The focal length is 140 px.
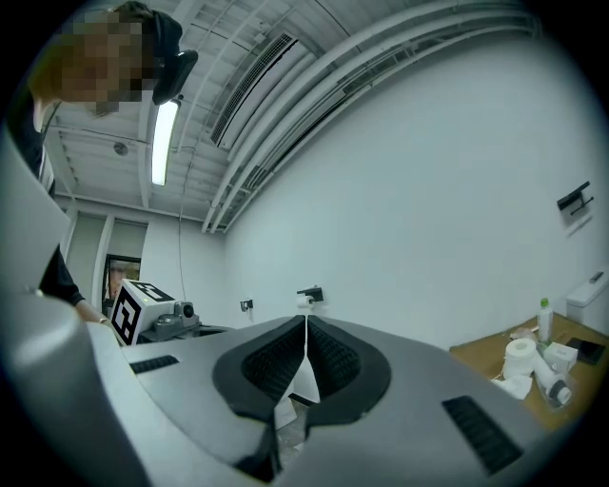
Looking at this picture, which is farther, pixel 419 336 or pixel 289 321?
pixel 419 336

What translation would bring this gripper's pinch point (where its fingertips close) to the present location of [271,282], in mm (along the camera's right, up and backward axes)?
(-343, -342, -1311)

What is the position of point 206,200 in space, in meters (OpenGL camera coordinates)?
(-1.763, 0.780, -2.177)

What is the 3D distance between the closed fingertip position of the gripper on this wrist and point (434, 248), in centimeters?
77.8

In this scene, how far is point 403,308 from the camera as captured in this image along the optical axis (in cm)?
61.9

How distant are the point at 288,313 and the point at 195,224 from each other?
258.5 centimetres

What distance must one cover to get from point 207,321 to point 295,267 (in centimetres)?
211.1

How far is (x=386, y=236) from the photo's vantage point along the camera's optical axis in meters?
0.739

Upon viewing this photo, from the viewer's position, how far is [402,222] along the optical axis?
68.5cm

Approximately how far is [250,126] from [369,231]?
1.429 meters

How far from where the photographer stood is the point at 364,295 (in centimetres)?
77.9

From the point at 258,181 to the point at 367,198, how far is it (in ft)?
4.963

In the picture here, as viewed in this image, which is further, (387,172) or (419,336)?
(387,172)

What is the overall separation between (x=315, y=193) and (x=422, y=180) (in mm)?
779

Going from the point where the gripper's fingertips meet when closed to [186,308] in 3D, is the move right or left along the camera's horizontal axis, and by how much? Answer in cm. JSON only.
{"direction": "left", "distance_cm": 14.9}

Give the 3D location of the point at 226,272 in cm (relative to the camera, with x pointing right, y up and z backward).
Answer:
(-145.9, -52.2, -243.4)

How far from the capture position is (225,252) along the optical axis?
8.726 ft

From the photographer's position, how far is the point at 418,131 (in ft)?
2.024

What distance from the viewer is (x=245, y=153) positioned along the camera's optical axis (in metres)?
1.286

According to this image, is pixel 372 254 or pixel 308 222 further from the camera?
pixel 308 222

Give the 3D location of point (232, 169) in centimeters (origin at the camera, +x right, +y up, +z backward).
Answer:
(-84.4, 86.0, -144.0)

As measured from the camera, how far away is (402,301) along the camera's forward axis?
62.9 centimetres

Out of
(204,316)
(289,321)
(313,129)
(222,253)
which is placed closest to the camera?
(289,321)

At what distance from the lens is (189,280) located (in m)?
2.056

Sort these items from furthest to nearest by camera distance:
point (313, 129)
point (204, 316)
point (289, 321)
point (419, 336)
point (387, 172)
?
1. point (204, 316)
2. point (313, 129)
3. point (387, 172)
4. point (419, 336)
5. point (289, 321)

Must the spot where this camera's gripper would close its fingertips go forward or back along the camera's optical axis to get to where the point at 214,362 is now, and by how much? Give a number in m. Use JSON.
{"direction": "back", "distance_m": 0.067}

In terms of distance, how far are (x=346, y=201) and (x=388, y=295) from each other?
25.63 inches
